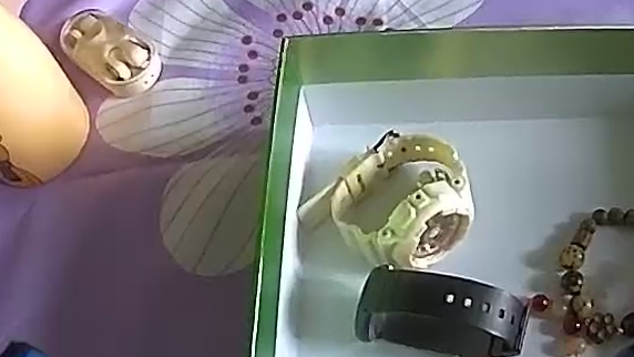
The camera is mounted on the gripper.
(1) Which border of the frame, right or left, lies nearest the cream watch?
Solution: right
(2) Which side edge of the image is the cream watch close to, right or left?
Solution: right
